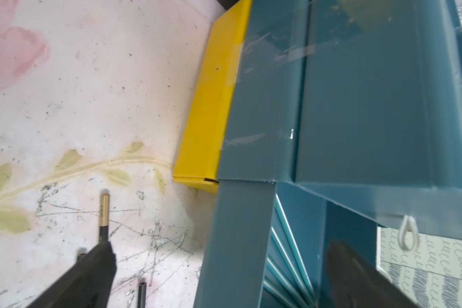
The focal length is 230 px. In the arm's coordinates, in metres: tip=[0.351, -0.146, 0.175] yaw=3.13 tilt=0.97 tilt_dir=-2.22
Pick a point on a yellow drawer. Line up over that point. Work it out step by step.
Yellow drawer: at (217, 95)
Where the gripper would land: (109, 222)
Error right in the image ~ 0.074 m
Error up in the image ~ 0.114 m
Image right, in the arm's axes = (cos(yaw), sin(yaw)) = (cos(3.13), sin(3.13)) = (-1.000, 0.012)
Image up, in the arm's axes = (-sin(yaw), cos(yaw)) = (-0.012, -1.000)
Move = error right * image right + error up * image up = 0.074 * (-1.000, 0.012) + 0.114 * (-0.012, -1.000) = (-0.075, -0.113) m
Goal = tip + move = (0.351, -0.146) + (-0.075, -0.113) = (0.276, -0.259) m
Distance to move = sqrt((-0.075)**2 + (-0.113)**2) = 0.136 m
Already lined up (within 0.02 m)? 0.136 >= 0.02, so no
